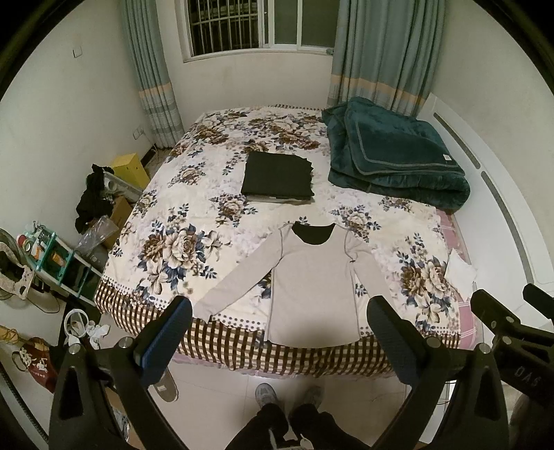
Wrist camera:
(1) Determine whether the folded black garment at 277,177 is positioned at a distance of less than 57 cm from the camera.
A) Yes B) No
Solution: B
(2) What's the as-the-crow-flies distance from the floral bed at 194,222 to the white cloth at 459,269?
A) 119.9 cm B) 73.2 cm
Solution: A
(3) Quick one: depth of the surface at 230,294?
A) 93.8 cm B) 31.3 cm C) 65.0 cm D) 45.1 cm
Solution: C
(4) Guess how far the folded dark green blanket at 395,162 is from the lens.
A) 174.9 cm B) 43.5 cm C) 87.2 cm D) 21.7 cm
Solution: C
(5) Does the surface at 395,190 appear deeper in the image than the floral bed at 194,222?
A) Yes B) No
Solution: A
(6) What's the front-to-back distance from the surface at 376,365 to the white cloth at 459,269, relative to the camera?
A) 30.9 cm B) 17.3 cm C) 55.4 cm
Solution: B
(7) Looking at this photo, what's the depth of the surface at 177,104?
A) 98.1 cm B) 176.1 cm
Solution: B
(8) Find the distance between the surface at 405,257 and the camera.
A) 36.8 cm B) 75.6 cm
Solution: B
